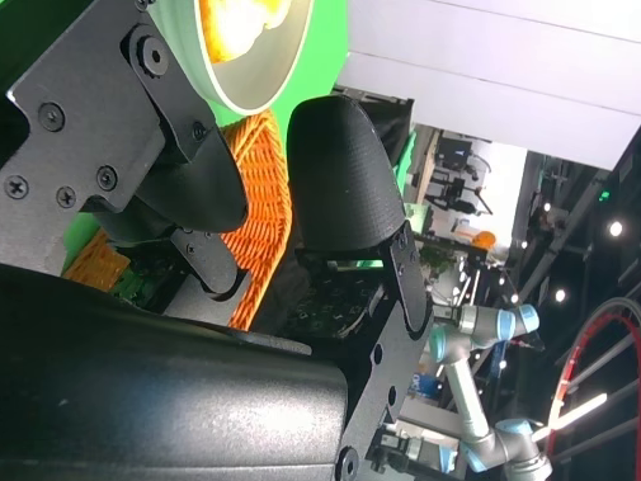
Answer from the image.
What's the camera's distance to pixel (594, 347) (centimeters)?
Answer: 483.7cm
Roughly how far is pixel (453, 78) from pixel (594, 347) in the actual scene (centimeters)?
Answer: 384.7cm
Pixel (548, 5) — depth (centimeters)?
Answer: 184.3cm
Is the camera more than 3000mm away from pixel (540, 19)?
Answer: no
